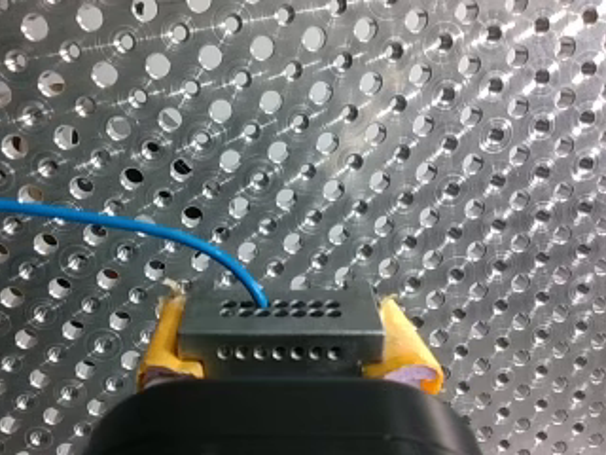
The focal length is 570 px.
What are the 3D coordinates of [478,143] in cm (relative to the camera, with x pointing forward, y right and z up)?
(25.1, 7.5, 3.6)

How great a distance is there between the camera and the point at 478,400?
0.973 ft

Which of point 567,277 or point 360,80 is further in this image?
point 567,277

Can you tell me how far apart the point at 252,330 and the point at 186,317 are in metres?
0.014

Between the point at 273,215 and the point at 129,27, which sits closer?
the point at 129,27

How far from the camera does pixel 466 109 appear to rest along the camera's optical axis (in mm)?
246

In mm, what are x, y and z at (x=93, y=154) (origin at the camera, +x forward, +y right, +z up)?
(225, -84, 29)

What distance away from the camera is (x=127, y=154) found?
0.227m

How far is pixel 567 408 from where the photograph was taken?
0.303 meters

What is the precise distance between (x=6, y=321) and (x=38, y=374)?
0.030 metres

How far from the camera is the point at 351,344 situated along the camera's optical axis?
0.368 ft

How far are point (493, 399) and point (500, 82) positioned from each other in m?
0.156

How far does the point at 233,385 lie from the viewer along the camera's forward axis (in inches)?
3.23

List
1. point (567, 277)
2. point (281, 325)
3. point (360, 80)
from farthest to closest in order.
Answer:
1. point (567, 277)
2. point (360, 80)
3. point (281, 325)

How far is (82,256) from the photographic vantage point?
0.791 ft

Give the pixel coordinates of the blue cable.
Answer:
(57, 213)

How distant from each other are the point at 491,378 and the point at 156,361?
22.4 cm

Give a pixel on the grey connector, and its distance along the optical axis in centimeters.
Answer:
[285, 328], 11.2 centimeters

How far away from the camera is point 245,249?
0.822 ft
